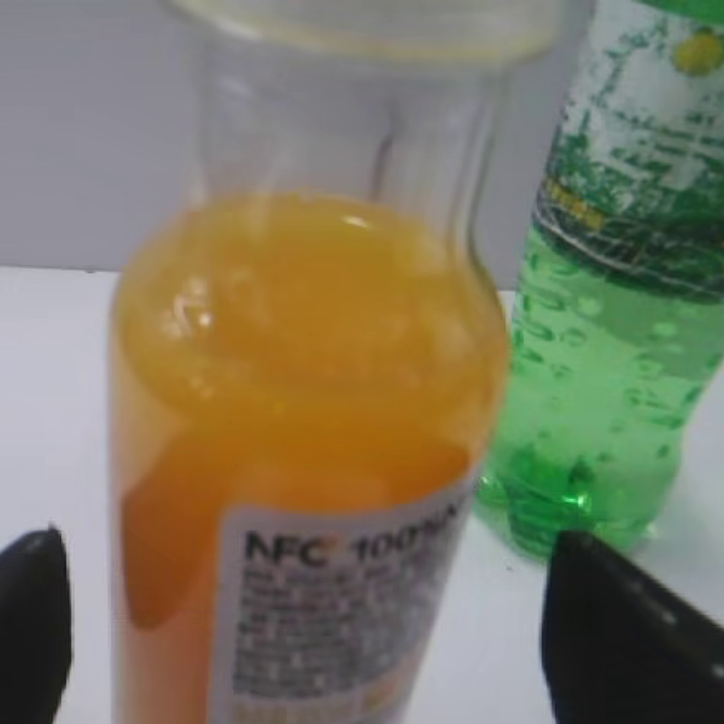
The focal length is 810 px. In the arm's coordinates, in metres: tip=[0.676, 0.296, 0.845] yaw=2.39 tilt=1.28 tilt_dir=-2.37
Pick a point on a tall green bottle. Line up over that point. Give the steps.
Tall green bottle: at (643, 282)
Spot straight below the gripper: below the picture
Offset right in the picture ≈ 0.082 m
Offset up in the picture ≈ 0.097 m
Picture right, in the arm's axes = (cos(yaw), sin(yaw)) = (cos(2.39), sin(2.39)) = (-0.731, 0.683)
Picture up, in the arm's axes = (-sin(yaw), cos(yaw)) = (-0.683, -0.731)
Move = offset right × picture right + offset up × picture up = 0.082 × (-0.731, 0.683) + 0.097 × (-0.683, -0.731) = (-0.126, -0.015) m
Goal = tip + move = (0.676, 0.296) + (-0.126, -0.015) = (0.550, 0.281) m
Distance to move = √((-0.126)² + (-0.015)²) = 0.127 m
Lined up before the move (within 0.02 m)? 0.127 ≥ 0.02, so no
